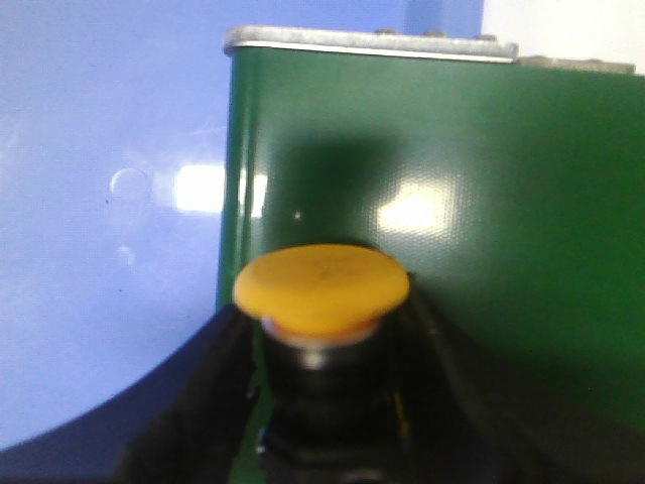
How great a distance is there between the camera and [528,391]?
0.264 feet

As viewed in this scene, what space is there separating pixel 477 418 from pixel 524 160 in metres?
0.084

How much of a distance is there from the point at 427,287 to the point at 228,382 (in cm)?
6.4

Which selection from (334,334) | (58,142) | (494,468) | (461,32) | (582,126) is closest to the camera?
(494,468)

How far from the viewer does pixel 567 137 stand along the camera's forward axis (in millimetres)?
136

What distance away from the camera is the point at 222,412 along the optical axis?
0.099 m

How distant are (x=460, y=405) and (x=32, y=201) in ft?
0.645

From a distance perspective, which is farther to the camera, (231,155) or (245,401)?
(231,155)

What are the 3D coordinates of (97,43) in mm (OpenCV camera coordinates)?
(-94, -73, 206)

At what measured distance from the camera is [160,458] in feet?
0.228

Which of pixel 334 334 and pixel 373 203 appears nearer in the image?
pixel 334 334

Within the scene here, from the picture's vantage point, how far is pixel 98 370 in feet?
0.686

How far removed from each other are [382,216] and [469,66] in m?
0.047

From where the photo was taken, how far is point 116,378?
0.209 m

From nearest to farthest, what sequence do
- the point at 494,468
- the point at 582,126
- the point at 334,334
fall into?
the point at 494,468 < the point at 334,334 < the point at 582,126

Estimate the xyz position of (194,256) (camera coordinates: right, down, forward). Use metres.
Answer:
(-0.054, 0.015, 0.206)

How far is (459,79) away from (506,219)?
41mm

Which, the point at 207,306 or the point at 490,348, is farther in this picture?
the point at 207,306

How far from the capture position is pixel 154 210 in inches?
8.11

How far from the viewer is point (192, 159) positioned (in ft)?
0.673

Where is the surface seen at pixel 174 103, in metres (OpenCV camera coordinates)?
(-0.061, -0.048, 0.205)

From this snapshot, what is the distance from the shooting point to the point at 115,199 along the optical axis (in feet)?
0.678
